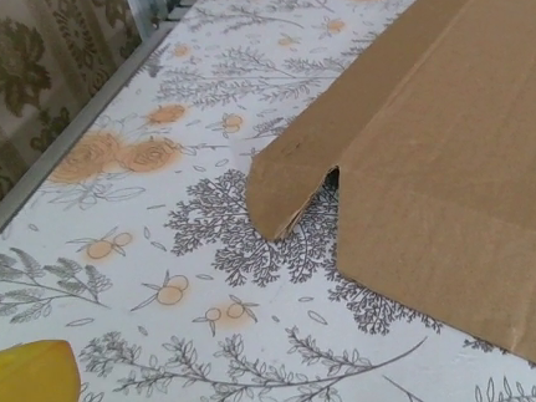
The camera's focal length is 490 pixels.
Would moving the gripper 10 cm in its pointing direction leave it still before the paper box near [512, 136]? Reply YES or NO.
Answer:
YES
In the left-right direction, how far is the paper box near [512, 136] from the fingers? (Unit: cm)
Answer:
Right 9.4 cm
